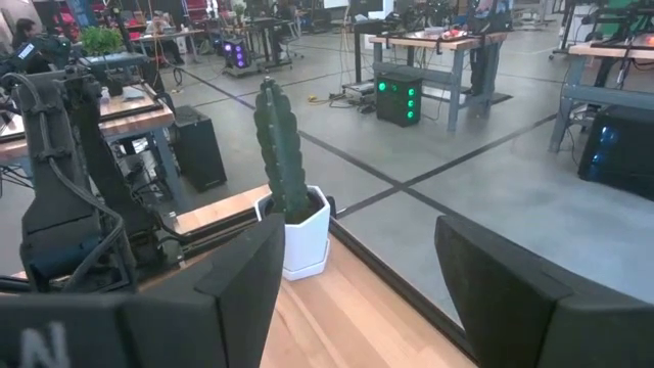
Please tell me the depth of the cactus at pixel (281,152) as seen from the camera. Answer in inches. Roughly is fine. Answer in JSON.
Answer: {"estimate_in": 21}
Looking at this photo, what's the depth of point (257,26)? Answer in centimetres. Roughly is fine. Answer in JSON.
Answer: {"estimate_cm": 575}
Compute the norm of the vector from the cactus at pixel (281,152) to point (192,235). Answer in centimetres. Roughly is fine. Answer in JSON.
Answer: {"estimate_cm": 36}
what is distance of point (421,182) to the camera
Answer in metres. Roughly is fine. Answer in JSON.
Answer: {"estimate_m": 2.54}
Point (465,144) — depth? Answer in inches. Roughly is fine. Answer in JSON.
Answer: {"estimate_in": 121}
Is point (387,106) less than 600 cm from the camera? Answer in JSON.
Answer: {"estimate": true}
